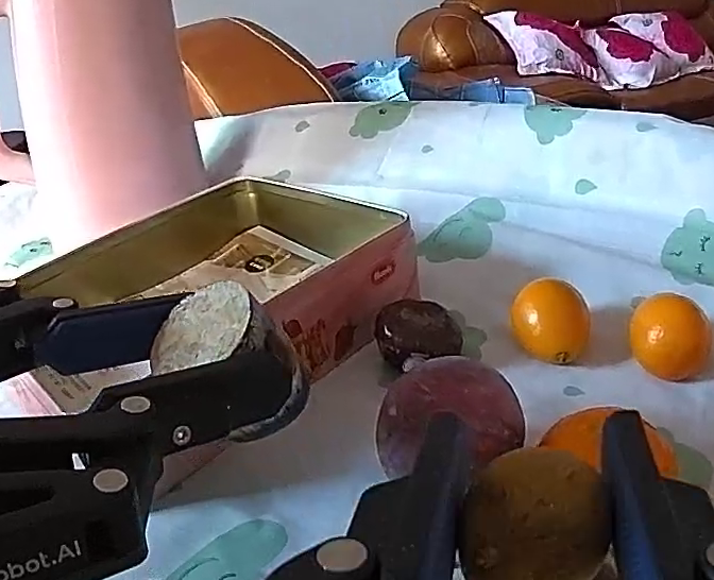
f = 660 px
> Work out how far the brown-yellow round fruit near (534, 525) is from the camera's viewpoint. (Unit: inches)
About 3.7 in.
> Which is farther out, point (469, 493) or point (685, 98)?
Point (685, 98).
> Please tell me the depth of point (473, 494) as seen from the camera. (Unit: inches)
About 4.1 in.
